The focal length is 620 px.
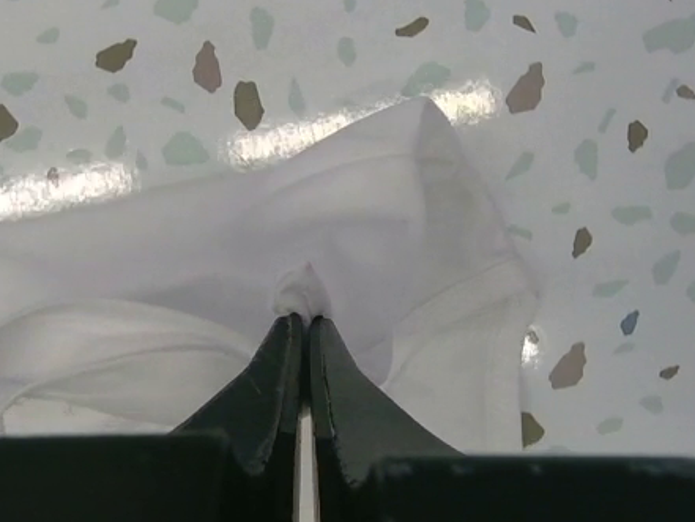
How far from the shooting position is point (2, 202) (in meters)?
0.264

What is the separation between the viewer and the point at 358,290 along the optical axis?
26.5cm

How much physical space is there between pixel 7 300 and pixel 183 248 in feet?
0.277

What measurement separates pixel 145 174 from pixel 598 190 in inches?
7.56

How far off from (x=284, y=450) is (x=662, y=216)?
0.793 feet

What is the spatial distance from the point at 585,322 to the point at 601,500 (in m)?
0.255

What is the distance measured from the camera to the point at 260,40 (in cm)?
25.7

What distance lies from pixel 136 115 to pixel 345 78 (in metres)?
0.091

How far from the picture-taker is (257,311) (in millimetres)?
268

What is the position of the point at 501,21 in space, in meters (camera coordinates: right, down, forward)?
(0.063, -0.098, 0.257)

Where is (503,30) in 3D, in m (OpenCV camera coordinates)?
(0.064, -0.095, 0.258)

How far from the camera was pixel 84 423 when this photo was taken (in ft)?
0.901

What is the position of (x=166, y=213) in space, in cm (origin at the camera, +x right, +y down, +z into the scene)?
(-7.9, -2.0, 26.5)

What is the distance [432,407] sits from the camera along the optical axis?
0.901 ft

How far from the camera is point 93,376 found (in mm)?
271

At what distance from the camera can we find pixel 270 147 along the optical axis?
0.262m

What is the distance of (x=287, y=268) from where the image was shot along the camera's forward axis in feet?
0.874

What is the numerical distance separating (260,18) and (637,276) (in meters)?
0.193
